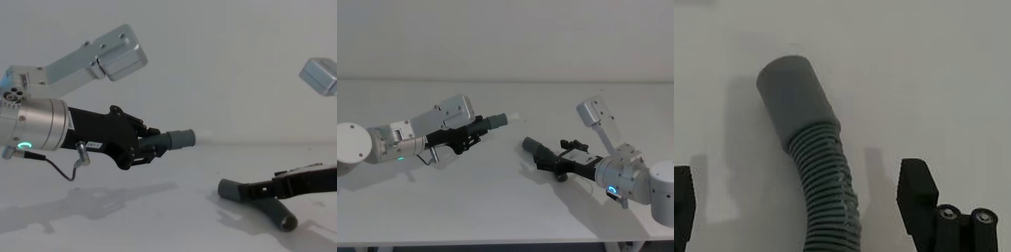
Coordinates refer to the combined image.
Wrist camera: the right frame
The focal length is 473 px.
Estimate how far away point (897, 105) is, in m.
0.212
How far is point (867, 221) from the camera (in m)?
0.190
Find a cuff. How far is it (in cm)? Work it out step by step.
Pixel: (795, 90)
Edges: (768, 112), (822, 89)
Apparent span = √((822 - 768)² + (112 - 89)²) = 59 px
True span ≈ 2.4 cm
Distance = focal length · true span / apparent span = 473 · 2.4 / 59 = 19.2 cm
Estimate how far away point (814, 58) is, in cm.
22.5
